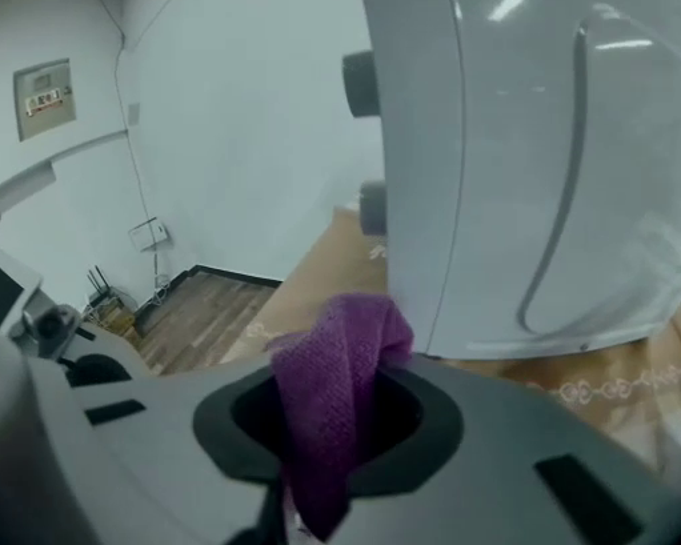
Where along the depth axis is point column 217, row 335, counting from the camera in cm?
~114.8 cm
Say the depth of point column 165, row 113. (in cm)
~79.4 cm
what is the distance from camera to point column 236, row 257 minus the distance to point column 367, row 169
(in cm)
~66.0 cm
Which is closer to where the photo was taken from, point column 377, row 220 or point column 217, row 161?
point column 377, row 220
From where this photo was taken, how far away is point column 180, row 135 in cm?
~87.1 cm
